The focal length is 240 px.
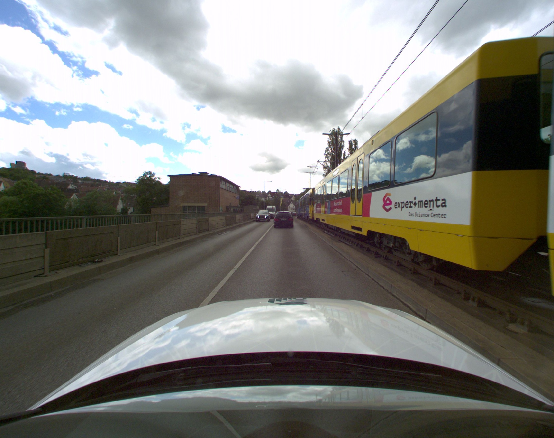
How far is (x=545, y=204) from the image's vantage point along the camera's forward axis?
214 cm

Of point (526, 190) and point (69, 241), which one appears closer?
point (526, 190)

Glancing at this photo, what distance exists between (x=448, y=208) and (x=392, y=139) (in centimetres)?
258

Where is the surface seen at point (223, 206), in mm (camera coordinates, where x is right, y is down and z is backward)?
(-12334, -2895, -54905)

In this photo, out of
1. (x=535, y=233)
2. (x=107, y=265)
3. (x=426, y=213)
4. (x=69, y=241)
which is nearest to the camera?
(x=535, y=233)

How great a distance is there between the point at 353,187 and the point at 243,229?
12549mm

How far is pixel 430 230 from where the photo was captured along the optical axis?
391 centimetres

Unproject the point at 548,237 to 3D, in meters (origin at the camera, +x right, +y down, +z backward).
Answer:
(2.51, 0.17, -2.11)

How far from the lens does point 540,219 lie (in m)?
2.19

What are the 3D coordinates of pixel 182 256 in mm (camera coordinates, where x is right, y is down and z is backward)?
(-3338, 1296, -8565)

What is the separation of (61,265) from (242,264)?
4.11 metres

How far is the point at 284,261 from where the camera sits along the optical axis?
24.1ft

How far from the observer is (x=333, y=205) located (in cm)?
1186

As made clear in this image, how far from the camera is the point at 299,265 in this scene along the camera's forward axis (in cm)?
682

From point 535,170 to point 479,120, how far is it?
152 centimetres

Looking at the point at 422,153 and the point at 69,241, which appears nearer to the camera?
the point at 422,153

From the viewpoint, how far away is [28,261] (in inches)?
191

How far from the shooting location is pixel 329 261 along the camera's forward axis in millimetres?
7115

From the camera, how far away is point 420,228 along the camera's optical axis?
13.8 ft

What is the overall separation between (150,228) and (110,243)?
6.84 feet

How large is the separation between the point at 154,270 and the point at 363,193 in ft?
21.2

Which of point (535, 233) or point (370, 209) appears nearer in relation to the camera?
point (535, 233)

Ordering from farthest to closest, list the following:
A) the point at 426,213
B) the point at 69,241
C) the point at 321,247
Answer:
1. the point at 321,247
2. the point at 69,241
3. the point at 426,213
